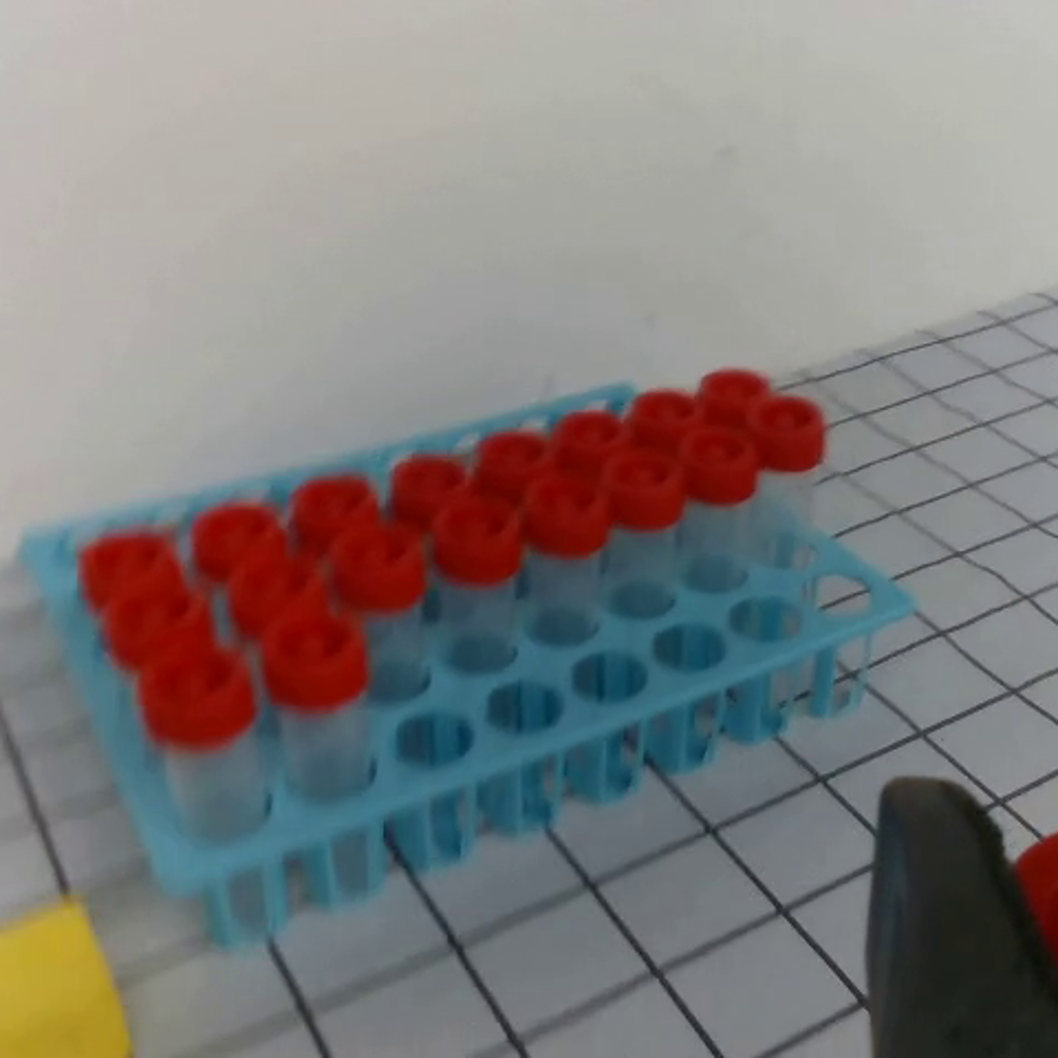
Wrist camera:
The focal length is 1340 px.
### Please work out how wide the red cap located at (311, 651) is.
About 1.1 in, judging by the image.

